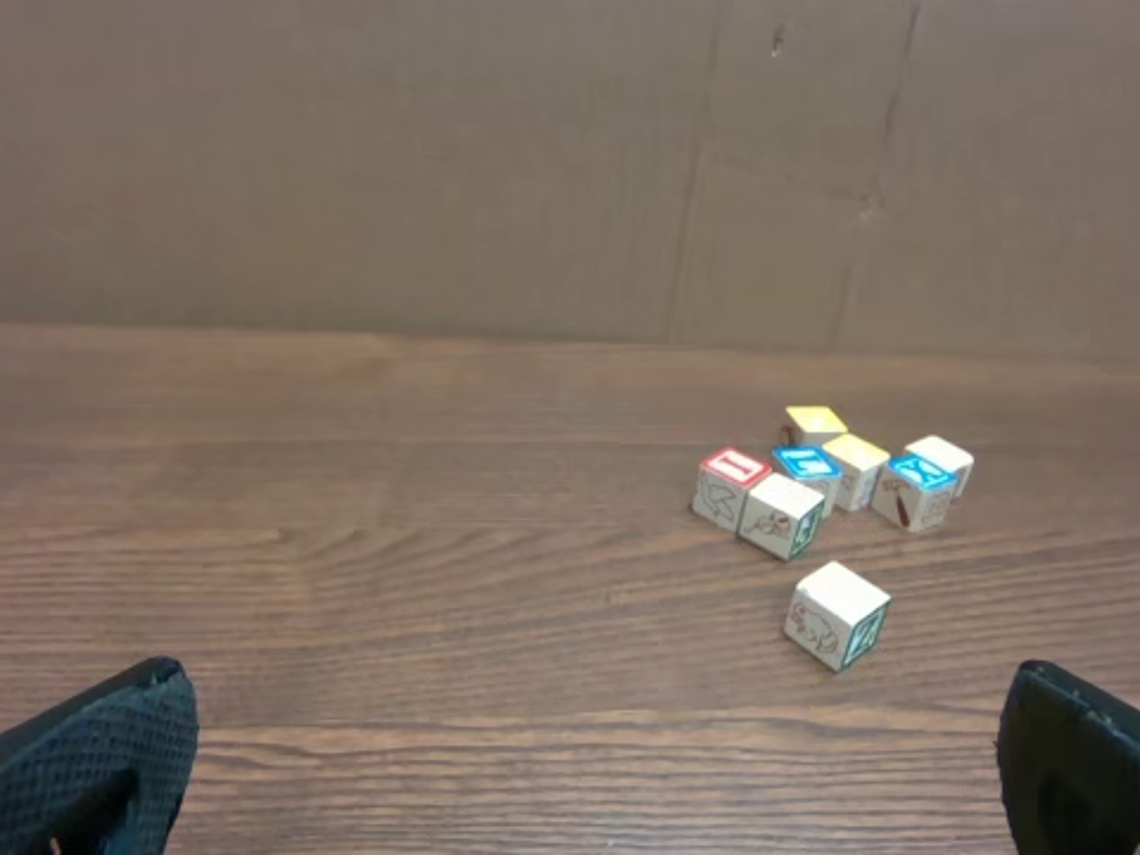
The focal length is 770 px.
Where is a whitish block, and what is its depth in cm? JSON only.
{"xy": [837, 613], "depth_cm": 32.7}
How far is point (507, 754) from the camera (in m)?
0.285
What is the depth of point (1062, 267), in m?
0.645
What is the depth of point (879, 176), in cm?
59.2
